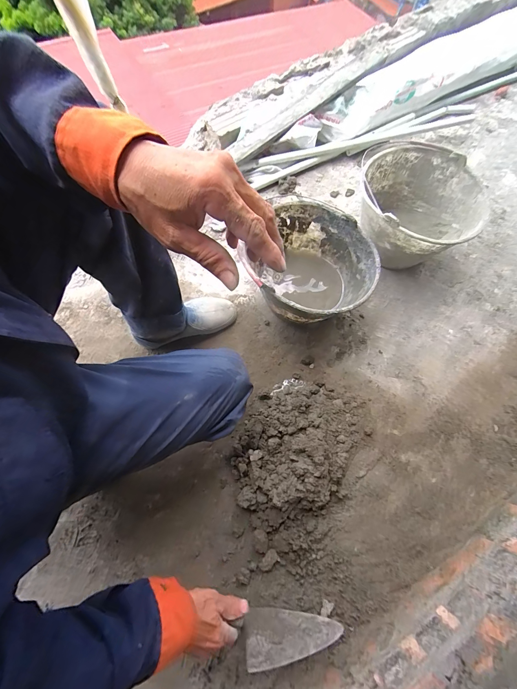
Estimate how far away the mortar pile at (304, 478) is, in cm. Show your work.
Endpoints: (320, 383), (249, 572)
Actual size ≈ 40.3 cm
Apparent size = sqrt((320 - 249)^2 + (572 - 383)^2) = 202 px
Focal length ≈ 290 px
Depth = focal length * actual size / apparent size = 290 * 40.3 / 202 = 57.9 cm
